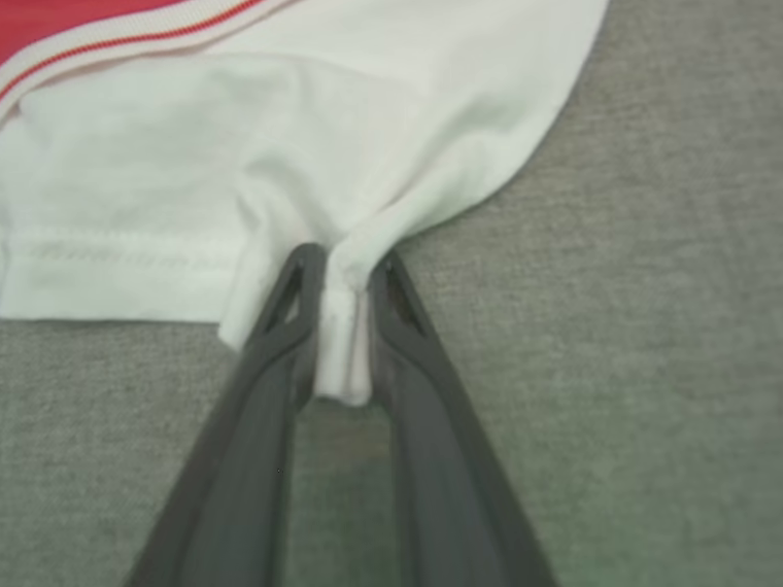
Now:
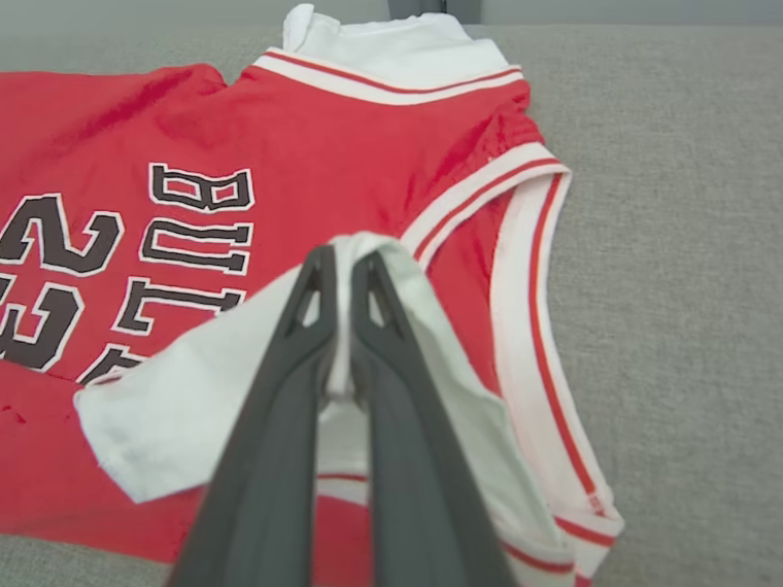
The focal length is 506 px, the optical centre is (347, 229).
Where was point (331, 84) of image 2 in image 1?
out of view
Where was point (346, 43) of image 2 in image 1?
out of view
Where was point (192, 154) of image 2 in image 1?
out of view
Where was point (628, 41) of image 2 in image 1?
out of view
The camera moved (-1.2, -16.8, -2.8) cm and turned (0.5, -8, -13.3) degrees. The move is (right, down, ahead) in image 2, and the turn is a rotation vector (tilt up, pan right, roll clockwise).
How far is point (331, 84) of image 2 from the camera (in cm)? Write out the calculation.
Match in image 1: out of view, so can't triangulate
Depth by eye ~ 27.9 cm
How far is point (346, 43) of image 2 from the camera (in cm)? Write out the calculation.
Match in image 1: out of view, so can't triangulate
Depth by eye ~ 31.3 cm
